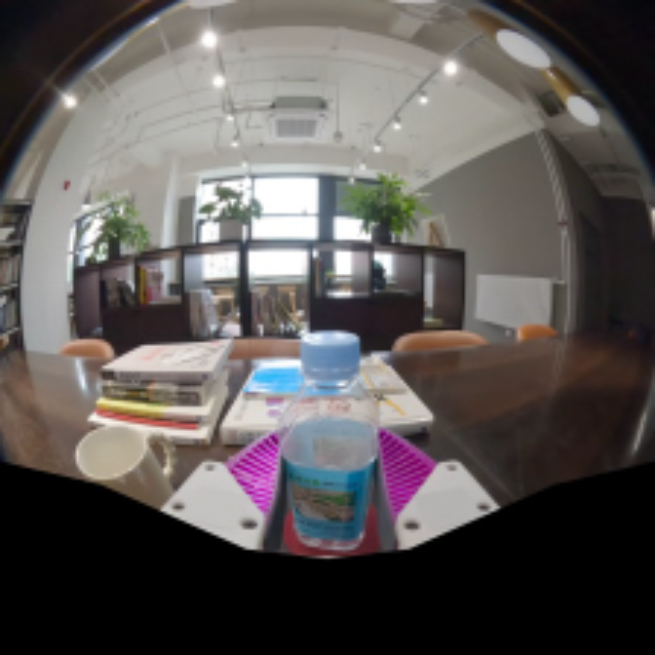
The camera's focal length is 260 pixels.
- What is the distance between the camera and the spot at (270, 404)?
- 0.35 m
- Q: distance between the spot at (270, 404) and the spot at (460, 200)?
- 4.88 m
- For this image, determine the depth of the spot at (530, 387).
- 0.41 m
- What's the z-distance of the spot at (261, 141) from the camera?
- 4.47 m
- What distance is the spot at (422, 358) from the camera at?
- 0.66 m
